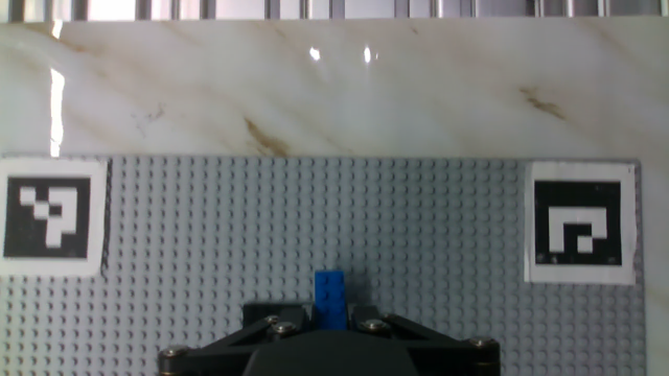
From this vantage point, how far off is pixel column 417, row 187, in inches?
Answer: Estimated at 11 inches.
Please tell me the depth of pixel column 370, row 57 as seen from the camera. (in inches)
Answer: Pixel column 370, row 57 sits about 11 inches away.
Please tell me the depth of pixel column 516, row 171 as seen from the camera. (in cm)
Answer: Pixel column 516, row 171 sits about 28 centimeters away.
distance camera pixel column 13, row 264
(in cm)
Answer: The depth is 28 centimeters.
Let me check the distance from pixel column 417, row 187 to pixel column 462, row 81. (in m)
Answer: roughly 0.07 meters
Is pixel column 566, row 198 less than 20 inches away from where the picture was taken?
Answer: yes
